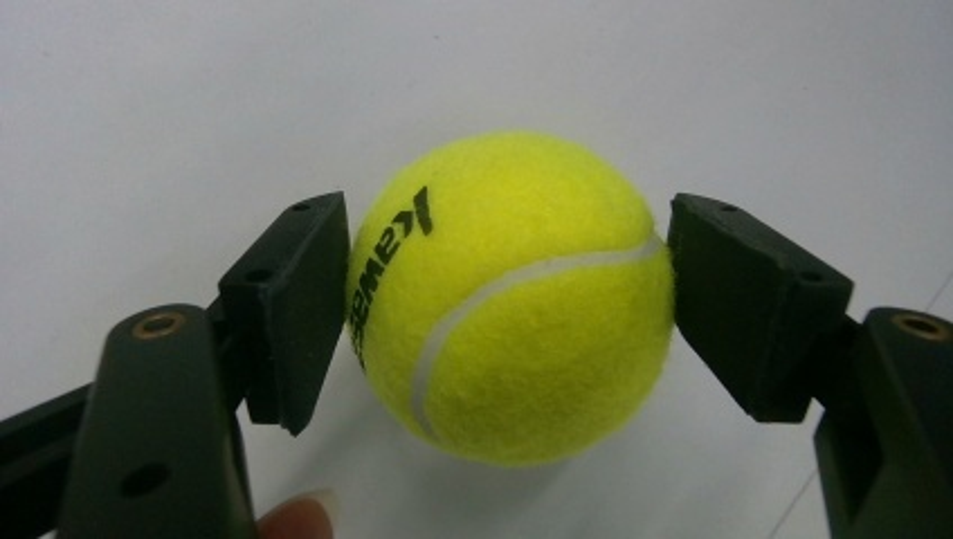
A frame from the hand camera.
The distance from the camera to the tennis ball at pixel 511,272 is 0.07 meters.
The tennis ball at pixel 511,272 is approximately 0.05 meters in width.
